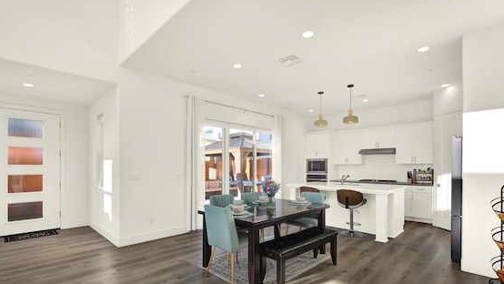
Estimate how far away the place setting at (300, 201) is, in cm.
395.9
